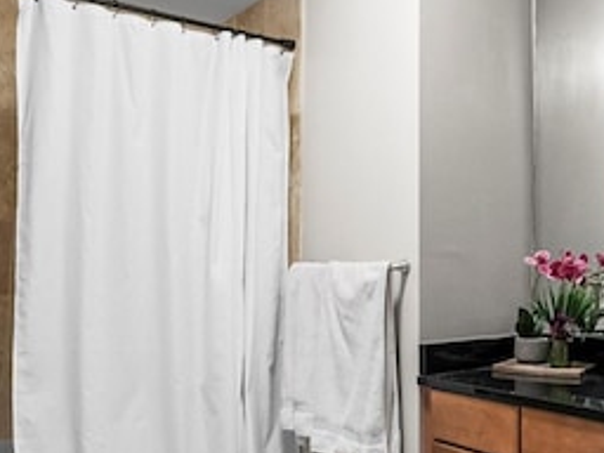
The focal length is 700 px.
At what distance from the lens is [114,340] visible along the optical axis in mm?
2331

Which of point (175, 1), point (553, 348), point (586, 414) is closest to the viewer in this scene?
point (586, 414)

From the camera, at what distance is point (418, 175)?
2156mm

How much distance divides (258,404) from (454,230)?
3.13 feet

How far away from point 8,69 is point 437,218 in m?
1.93

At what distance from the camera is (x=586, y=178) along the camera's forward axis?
7.37 feet

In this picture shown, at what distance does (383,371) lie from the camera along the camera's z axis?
214 cm

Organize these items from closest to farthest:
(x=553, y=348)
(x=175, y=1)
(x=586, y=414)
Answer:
(x=586, y=414), (x=553, y=348), (x=175, y=1)

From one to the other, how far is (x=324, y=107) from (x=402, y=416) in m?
1.16

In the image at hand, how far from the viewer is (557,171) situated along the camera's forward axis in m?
2.33

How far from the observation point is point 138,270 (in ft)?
7.81

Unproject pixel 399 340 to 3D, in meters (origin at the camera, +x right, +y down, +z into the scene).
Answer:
(0.33, 0.37, 2.24)

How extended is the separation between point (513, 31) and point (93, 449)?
1932 mm

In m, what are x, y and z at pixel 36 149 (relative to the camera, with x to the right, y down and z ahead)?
(-0.77, -0.22, 2.30)

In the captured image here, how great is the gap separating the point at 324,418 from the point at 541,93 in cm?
136

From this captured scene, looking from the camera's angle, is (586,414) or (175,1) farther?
(175,1)

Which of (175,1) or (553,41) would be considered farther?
(175,1)

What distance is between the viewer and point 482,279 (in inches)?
89.4

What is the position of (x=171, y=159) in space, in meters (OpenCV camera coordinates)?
(-0.41, -0.22, 2.46)

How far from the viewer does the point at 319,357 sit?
92.8 inches

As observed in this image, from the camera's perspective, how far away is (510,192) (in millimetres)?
2335

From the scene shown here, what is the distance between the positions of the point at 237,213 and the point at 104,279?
0.49 metres
